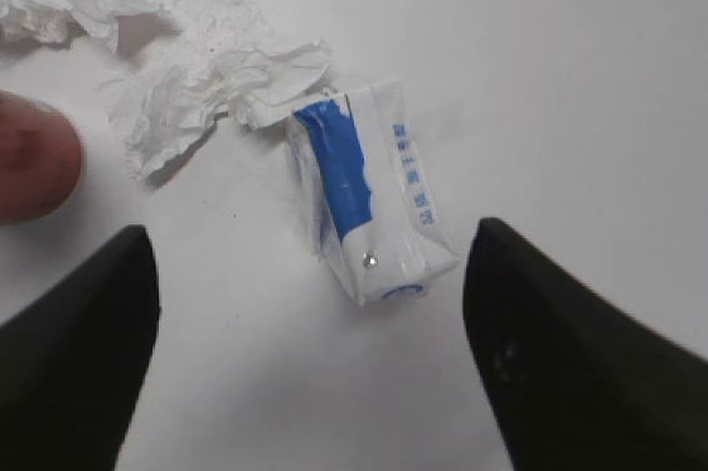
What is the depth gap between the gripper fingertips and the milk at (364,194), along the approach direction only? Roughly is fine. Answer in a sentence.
To be level with the milk at (364,194), the gripper must still advance 0.06 m.
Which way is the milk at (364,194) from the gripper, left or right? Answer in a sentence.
Relative to the gripper, the milk at (364,194) is on the right.
